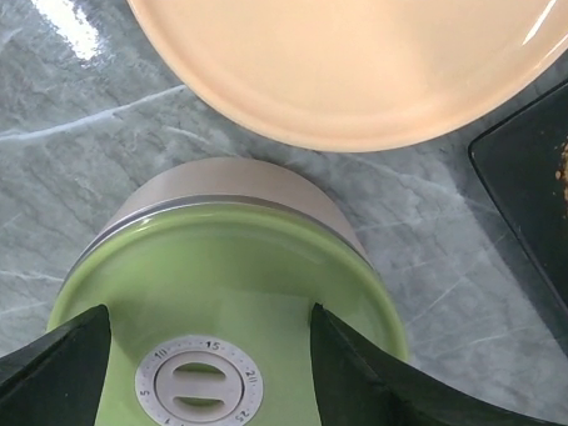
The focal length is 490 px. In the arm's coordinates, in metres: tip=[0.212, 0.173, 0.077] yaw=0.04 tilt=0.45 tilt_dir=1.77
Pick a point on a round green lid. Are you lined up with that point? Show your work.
Round green lid: pixel (228, 279)
Spot straight below the gripper: (207, 318)
Gap right in the picture ≈ 0.007 m
Gap up in the picture ≈ 0.015 m
Picture right, in the arm's axes = (cos(yaw), sin(yaw)) = (cos(0.04), sin(0.04)) = (0.999, 0.040)
Picture up, in the arm's axes = (-sin(yaw), cos(yaw)) = (-0.040, 0.999)
Move = gap right × picture right + gap up × picture up = 0.007 × (0.999, 0.040) + 0.015 × (-0.040, 0.999) = (0.006, 0.015) m
New position = tip + move = (0.212, 0.173) + (0.006, 0.015) = (0.218, 0.188) m
Distance to move = √(0.006² + 0.015²) = 0.016 m
Lined up (within 0.02 m)? 0.016 < 0.02, so yes
